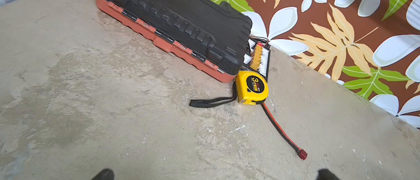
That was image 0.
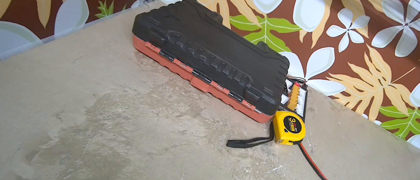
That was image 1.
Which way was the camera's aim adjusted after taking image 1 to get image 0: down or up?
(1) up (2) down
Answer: (2)
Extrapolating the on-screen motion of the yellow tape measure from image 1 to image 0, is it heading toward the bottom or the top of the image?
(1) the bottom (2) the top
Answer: (2)
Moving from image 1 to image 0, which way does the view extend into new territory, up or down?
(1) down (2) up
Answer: (1)
